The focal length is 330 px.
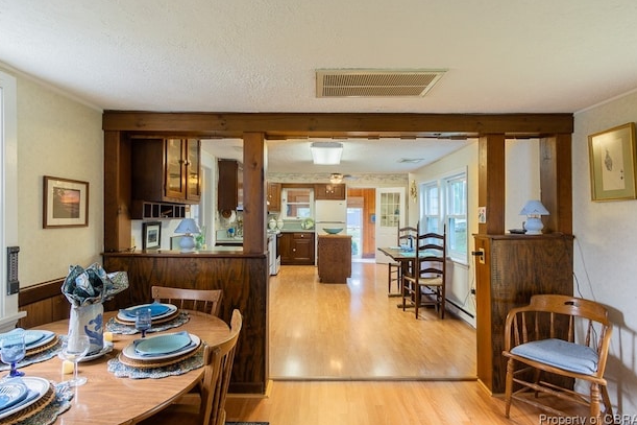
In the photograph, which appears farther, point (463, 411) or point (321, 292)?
point (321, 292)

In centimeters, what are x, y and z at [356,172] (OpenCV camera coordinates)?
(81, -86, 721)

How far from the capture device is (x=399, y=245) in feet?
21.6

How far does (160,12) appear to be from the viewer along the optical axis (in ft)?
4.19

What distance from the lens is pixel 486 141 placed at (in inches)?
103

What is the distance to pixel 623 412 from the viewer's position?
7.11 feet

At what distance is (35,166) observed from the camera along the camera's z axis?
1976 mm

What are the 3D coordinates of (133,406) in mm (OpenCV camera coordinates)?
(-616, 646, 1116)

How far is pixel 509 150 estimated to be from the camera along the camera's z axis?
342 centimetres

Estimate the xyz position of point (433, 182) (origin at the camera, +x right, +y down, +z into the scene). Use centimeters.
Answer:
(186, -49, 540)

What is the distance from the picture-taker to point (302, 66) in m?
1.75

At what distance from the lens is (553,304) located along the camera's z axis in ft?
7.77

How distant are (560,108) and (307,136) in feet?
6.16

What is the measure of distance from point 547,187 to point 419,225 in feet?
10.8

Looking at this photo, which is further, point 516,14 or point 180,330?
point 180,330

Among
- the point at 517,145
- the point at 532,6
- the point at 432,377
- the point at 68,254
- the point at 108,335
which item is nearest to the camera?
the point at 532,6

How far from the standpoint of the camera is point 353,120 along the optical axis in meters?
2.56

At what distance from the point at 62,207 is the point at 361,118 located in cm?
215

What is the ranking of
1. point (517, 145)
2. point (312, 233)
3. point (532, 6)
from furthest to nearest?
point (312, 233) → point (517, 145) → point (532, 6)

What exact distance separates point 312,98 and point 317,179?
5.83 m

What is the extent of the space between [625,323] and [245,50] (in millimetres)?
2835

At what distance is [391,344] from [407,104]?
7.90ft
